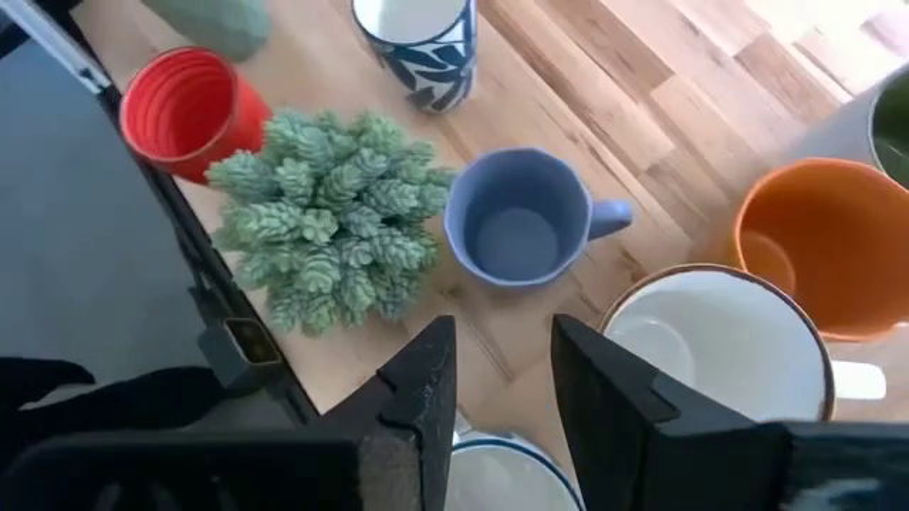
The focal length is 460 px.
Q1. If I push the orange mug near column 815, row 236 from its right side, will it move toward the centre or away from the centre of the photo?
A1. toward the centre

Q2. Is the horizontal gap from the orange mug near column 815, row 236 to the right edge bigger than half the image width?
A2. no

